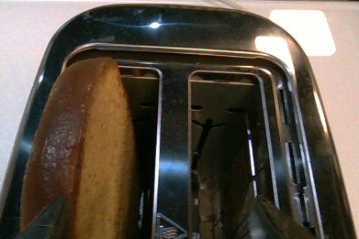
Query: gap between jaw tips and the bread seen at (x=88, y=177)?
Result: 3.4 cm.
